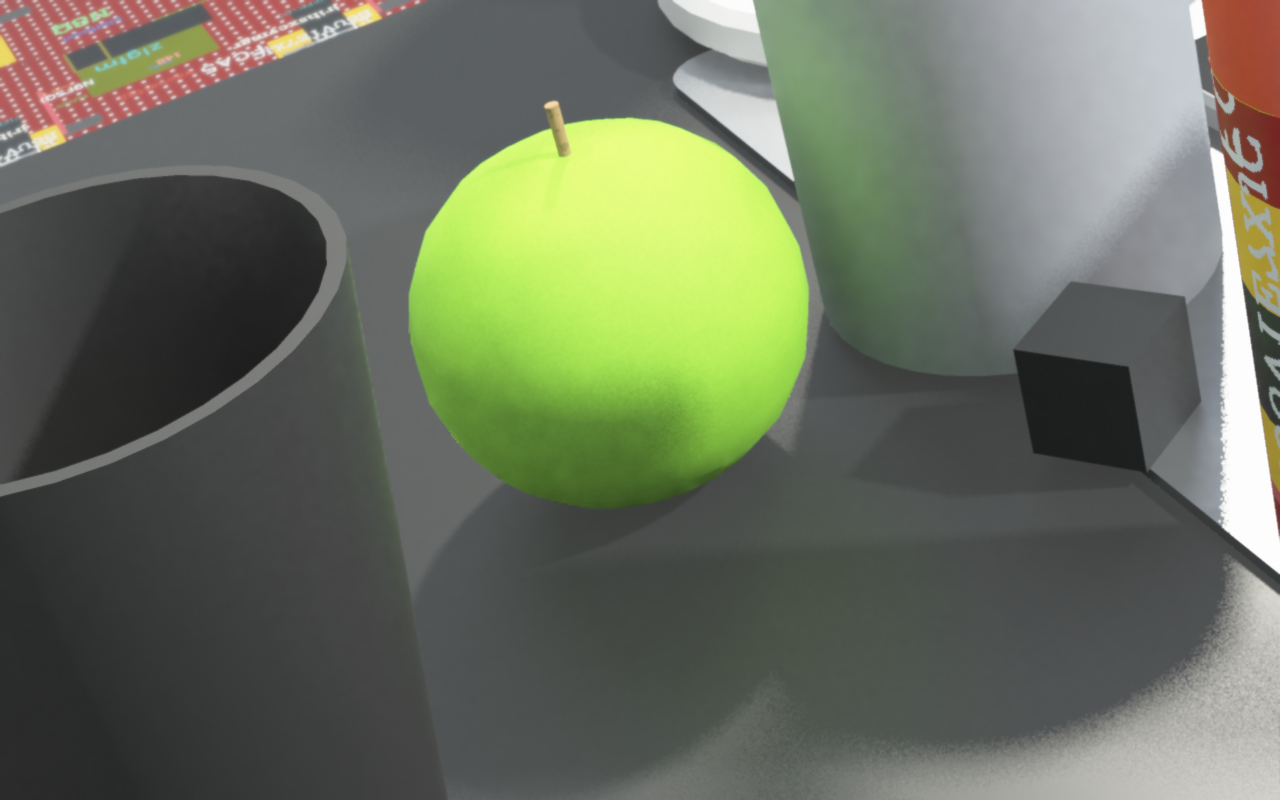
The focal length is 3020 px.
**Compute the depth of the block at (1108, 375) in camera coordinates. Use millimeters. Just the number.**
529

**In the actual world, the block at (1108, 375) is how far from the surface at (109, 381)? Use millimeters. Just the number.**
172

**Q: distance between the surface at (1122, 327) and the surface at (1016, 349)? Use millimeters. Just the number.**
19

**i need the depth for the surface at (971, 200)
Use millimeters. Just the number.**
554

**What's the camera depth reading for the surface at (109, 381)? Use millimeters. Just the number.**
496

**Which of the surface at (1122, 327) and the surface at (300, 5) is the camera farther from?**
surface at (300, 5)

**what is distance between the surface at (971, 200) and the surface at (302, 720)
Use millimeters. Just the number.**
174

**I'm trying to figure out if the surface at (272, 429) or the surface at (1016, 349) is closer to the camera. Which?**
surface at (272, 429)

